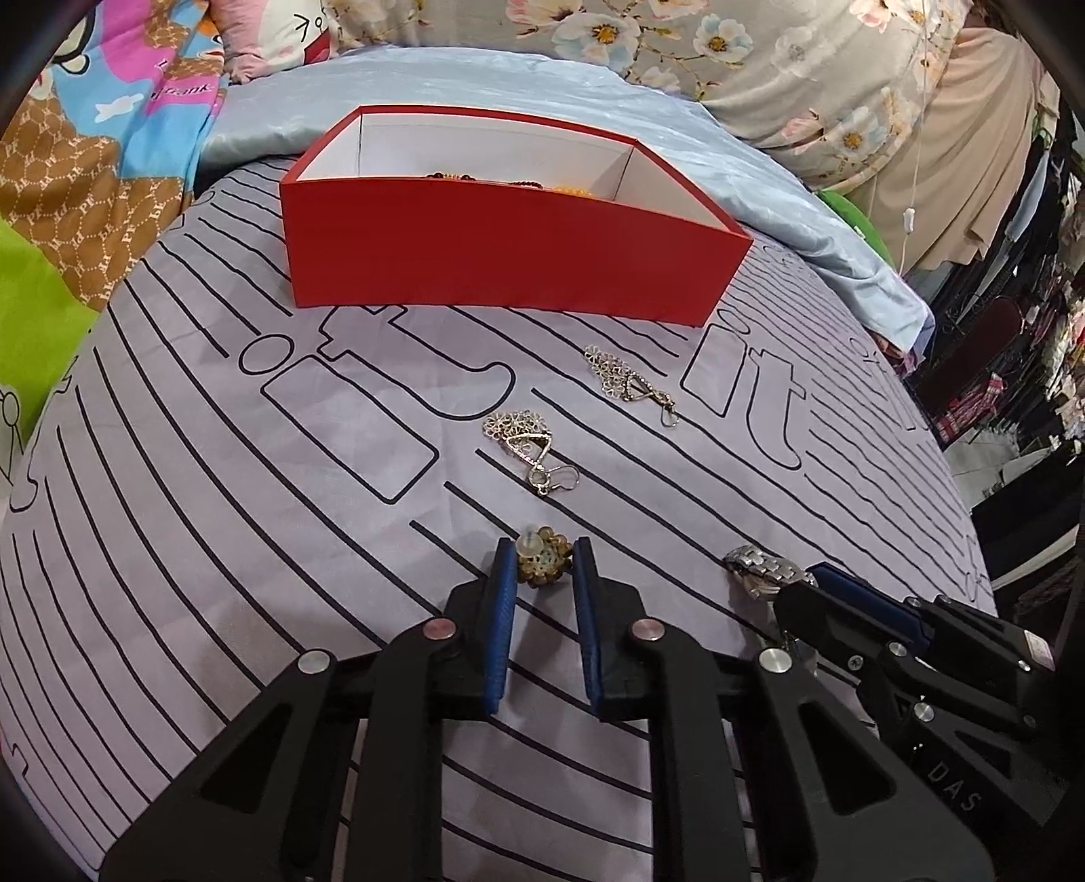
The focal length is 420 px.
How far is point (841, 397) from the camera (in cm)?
24.3
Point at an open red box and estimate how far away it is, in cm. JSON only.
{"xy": [509, 265], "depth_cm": 17.8}
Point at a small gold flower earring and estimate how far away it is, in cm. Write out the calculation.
Pixel: (542, 555)
Opposite edges: (542, 526), (547, 584)
Apparent size = sqrt((547 - 542)**2 + (584 - 526)**2) = 58 px
True size ~ 1.9 cm
Distance from the camera = focal length * true size / apparent size = 420 * 1.9 / 58 = 13.8 cm
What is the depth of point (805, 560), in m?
0.160
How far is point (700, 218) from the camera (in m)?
0.224
